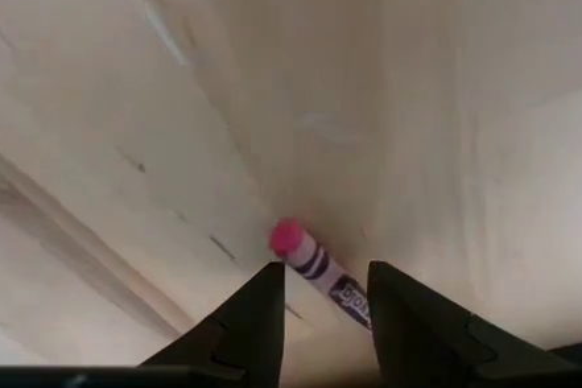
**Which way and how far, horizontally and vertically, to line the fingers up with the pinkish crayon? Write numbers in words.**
Left: nine millimetres, up: nine millimetres.

